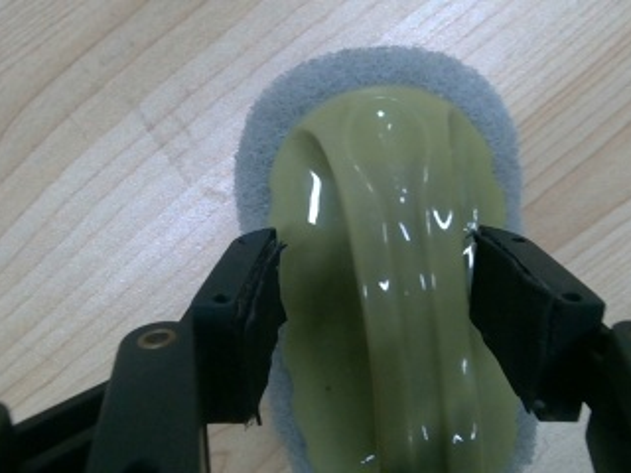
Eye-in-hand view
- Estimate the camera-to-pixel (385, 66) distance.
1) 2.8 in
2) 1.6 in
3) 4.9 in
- 3
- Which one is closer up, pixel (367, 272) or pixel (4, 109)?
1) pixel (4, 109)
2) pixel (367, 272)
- 2
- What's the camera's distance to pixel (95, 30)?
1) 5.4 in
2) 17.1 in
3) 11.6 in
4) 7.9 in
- 1
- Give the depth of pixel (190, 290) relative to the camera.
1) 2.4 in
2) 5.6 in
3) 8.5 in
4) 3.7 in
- 2
